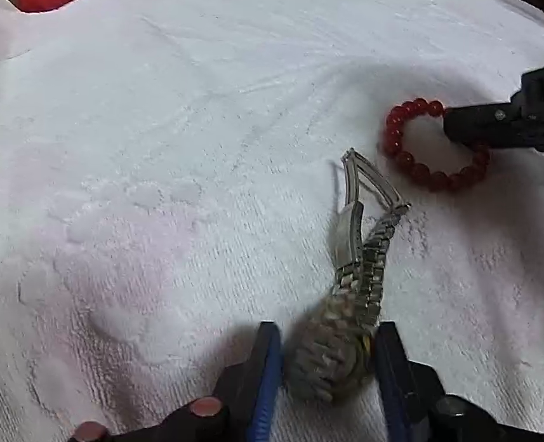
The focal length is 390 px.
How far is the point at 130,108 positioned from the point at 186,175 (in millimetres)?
73

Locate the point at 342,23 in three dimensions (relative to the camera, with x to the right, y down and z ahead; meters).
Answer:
(0.053, -0.161, 0.286)

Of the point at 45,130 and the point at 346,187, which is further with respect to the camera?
the point at 45,130

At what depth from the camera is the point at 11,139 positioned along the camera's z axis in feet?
0.668

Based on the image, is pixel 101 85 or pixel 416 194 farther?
pixel 101 85

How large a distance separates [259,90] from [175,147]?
0.206 ft

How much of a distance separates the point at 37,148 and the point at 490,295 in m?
0.245

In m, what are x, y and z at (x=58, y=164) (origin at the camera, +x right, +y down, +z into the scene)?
(-0.115, -0.030, 0.185)

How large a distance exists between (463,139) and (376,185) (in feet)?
0.205

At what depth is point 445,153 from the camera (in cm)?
18.7

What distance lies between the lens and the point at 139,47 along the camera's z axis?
26.3 cm

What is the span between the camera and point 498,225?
161 mm

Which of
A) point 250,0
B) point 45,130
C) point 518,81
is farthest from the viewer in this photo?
point 250,0

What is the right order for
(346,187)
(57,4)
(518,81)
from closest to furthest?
(346,187) < (518,81) < (57,4)

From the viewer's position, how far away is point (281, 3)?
1.027 feet

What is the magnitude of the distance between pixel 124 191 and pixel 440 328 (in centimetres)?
14.6

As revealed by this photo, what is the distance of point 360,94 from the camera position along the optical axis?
216mm

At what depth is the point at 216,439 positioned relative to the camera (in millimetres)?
73

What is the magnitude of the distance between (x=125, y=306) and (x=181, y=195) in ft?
0.180

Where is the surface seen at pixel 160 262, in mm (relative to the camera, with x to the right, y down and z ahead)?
(-44, 16, 147)

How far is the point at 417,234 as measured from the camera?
0.513 feet

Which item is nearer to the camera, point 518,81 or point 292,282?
point 292,282

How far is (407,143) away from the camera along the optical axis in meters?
0.189
